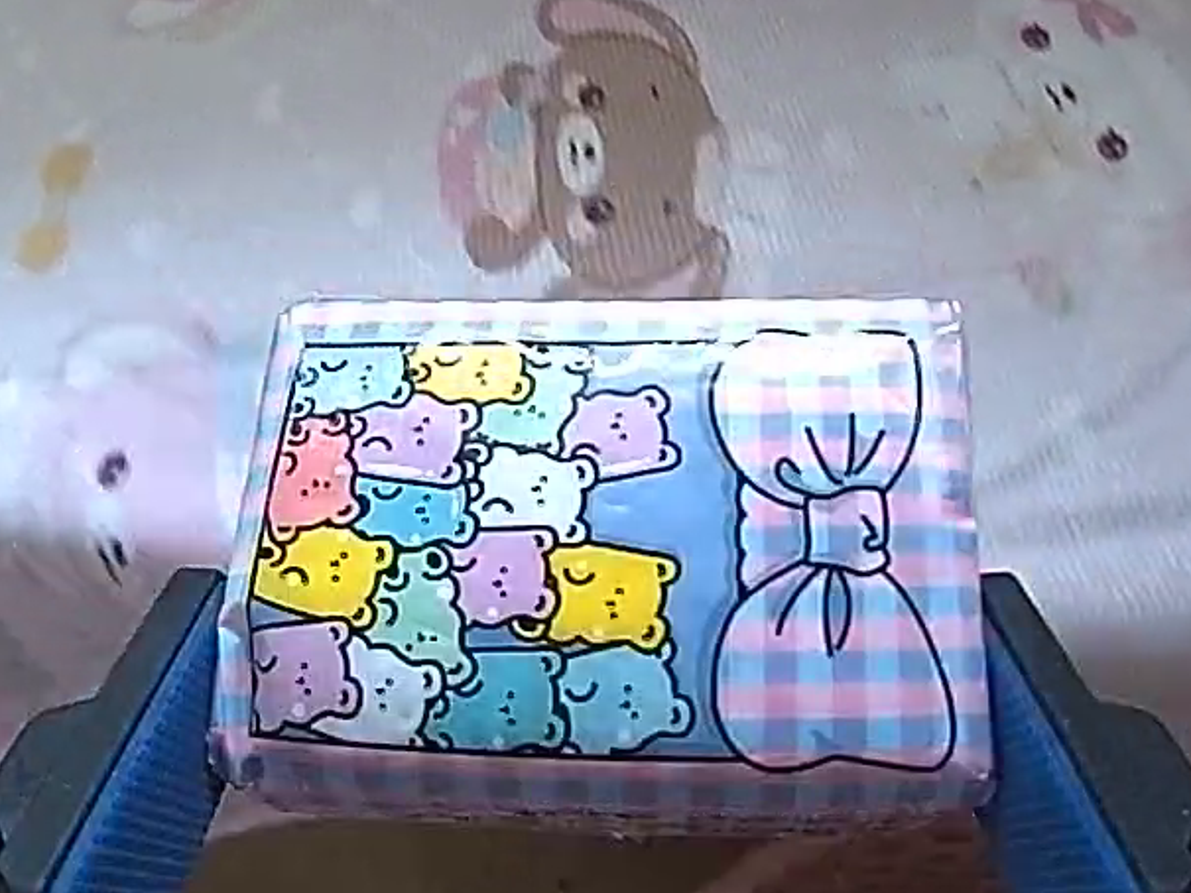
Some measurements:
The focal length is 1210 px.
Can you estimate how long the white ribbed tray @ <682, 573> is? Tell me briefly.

I don't see any white ribbed tray in this image.

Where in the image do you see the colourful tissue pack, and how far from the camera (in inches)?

<607, 545>, 4.1 inches

